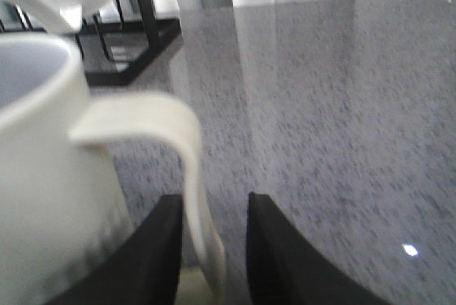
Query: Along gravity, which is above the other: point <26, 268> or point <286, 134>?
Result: point <26, 268>
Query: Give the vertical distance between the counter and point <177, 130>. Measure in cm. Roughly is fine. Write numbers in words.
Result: eight centimetres
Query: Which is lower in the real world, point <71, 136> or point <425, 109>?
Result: point <425, 109>
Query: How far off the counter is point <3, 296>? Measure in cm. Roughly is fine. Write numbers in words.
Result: six centimetres
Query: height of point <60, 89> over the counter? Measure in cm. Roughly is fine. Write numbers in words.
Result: nine centimetres
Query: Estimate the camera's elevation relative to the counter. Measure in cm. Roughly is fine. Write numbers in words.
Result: thirteen centimetres
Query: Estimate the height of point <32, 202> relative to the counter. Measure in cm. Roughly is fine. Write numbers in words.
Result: seven centimetres
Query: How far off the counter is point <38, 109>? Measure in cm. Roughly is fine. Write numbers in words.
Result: nine centimetres
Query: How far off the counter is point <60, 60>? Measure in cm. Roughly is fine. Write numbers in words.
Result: nine centimetres
